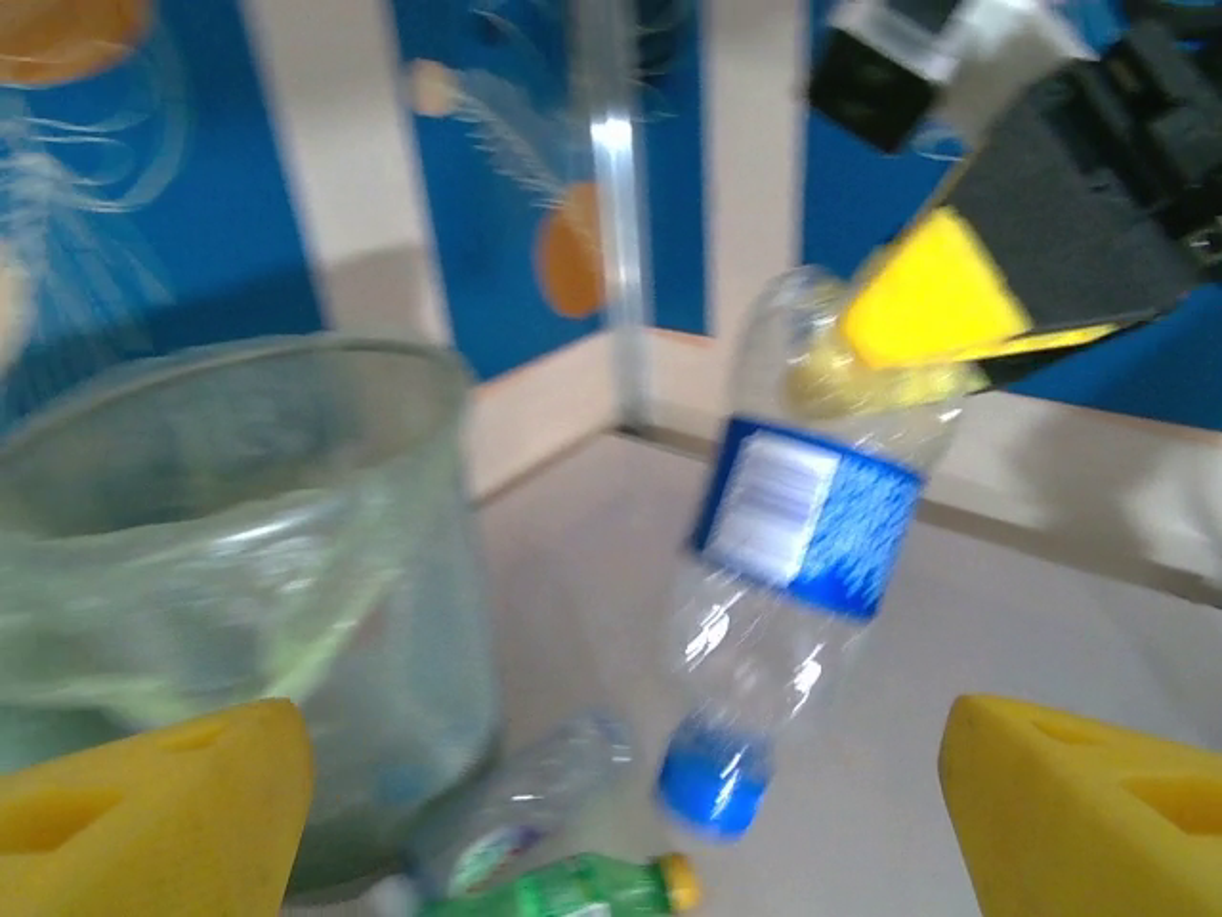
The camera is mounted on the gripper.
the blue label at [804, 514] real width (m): 0.05
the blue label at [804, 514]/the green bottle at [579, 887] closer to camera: blue label
